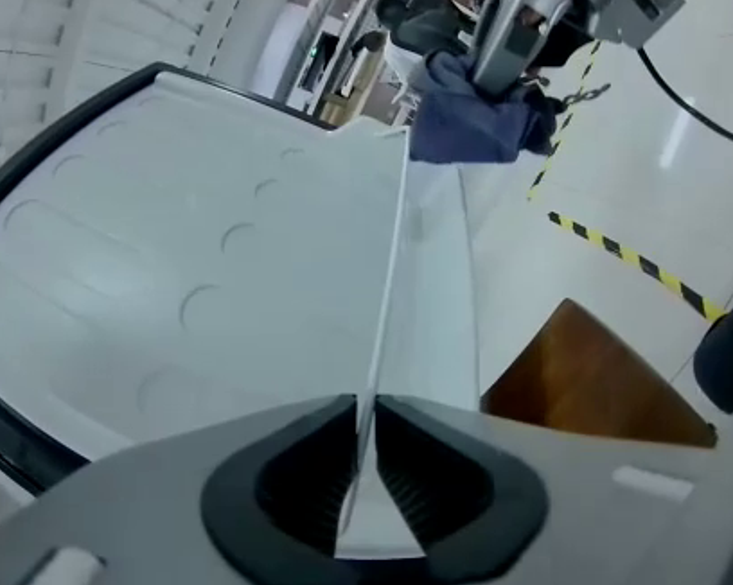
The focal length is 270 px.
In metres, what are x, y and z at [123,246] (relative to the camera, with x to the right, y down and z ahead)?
(-0.163, -0.027, 0.143)

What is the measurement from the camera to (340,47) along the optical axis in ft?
6.60

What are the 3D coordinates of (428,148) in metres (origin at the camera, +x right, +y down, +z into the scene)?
(0.050, -0.113, 0.193)

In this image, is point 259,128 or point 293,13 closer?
point 259,128

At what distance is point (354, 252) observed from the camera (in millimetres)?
219

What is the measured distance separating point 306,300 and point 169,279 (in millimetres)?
92

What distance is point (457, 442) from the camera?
0.240ft

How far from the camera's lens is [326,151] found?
25.3cm

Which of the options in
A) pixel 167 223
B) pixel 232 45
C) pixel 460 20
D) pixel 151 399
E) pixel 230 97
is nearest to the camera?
pixel 151 399

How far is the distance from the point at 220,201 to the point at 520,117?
9.04 inches

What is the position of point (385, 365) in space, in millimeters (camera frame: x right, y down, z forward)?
(13, 51, 190)

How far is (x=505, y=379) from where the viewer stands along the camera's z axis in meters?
0.21

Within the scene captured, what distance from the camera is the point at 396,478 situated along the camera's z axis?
0.10 metres

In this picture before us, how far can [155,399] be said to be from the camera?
13.4 centimetres

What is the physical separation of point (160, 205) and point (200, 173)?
0.05m

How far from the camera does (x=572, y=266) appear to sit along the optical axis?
3.012 feet

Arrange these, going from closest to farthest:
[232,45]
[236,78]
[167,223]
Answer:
[167,223], [232,45], [236,78]

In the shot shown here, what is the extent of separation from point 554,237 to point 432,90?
1181 mm

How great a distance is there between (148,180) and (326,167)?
160 millimetres

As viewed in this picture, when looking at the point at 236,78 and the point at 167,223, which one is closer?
the point at 167,223

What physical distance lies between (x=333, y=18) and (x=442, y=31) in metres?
2.37

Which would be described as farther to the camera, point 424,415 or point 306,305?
point 306,305

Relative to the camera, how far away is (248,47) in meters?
2.26
